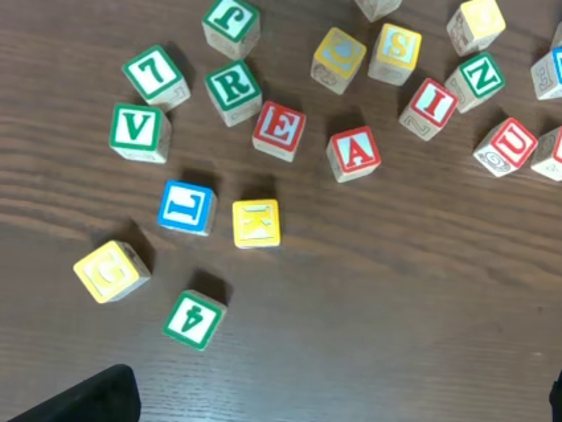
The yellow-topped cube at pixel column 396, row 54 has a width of 0.032m.
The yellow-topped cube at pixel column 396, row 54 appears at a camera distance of 0.316m.
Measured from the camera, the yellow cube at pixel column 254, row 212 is 0.289m away.
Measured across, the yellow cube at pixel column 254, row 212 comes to 0.031m.
